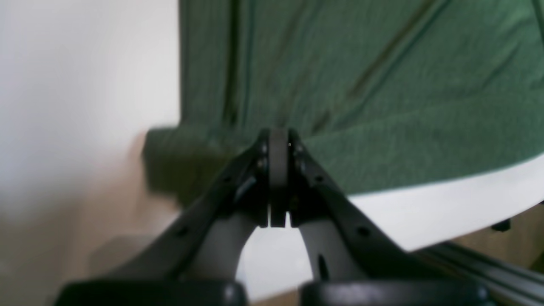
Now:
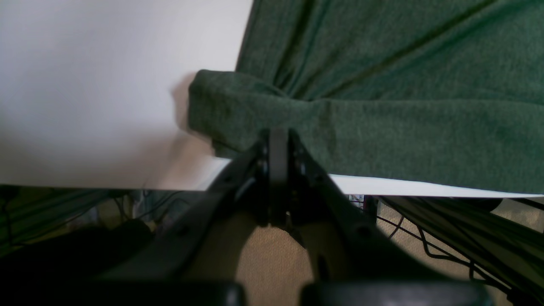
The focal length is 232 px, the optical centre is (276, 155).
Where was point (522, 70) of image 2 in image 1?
[371, 143]
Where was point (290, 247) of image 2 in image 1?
hidden
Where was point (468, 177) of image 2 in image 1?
hidden
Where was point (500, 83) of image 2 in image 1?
[355, 159]
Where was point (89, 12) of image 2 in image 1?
out of view
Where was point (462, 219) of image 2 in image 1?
hidden
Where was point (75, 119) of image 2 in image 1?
out of view
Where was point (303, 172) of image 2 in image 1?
on the gripper
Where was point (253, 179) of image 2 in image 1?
on the gripper
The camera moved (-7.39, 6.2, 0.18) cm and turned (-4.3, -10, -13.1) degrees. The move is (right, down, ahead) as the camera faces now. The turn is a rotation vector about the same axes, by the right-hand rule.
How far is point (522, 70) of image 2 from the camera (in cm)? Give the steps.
In image 1: (371, 143)
Lens distortion: too large to triangulate
Depth ~ 17.0 cm
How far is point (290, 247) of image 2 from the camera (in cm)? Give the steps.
In image 1: hidden, so can't triangulate
Depth ~ 99.6 cm
